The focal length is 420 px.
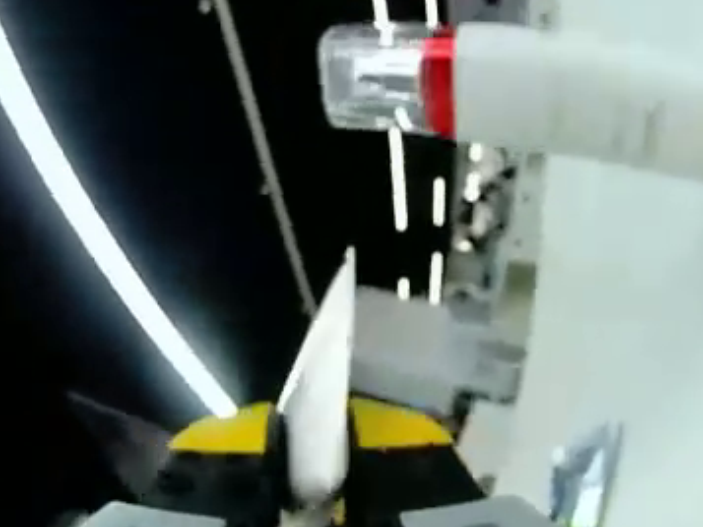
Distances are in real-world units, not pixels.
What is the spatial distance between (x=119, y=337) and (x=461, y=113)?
8.963 ft

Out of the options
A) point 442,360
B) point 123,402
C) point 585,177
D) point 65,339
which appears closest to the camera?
point 585,177

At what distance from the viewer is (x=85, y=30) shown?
63.56 inches

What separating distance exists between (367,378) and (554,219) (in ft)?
15.056

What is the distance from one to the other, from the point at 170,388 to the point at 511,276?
2.771 meters

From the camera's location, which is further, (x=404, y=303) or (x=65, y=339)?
(x=404, y=303)

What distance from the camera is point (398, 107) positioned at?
135 mm

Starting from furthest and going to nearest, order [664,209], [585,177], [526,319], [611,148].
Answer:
[526,319]
[585,177]
[664,209]
[611,148]

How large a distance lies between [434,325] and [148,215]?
3.355m

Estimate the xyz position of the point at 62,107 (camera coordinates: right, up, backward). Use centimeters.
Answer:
(-148.4, 78.7, -166.4)

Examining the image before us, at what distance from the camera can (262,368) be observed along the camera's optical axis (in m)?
4.124

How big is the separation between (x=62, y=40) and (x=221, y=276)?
85.19 inches

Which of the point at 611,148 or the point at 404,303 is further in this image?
the point at 404,303

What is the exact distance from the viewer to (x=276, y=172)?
345.5 centimetres

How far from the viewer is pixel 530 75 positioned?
0.107 metres

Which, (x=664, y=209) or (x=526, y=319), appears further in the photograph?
(x=526, y=319)

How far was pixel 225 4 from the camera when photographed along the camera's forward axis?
7.222 ft

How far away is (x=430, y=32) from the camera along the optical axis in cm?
12.3

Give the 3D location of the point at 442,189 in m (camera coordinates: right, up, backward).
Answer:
(1.236, 0.980, -5.511)

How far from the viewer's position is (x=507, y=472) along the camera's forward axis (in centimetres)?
51.8

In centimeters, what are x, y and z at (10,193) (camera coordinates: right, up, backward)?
(-163.5, 30.2, -150.4)

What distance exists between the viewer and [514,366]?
3.341m

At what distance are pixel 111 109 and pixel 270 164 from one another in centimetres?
142.7
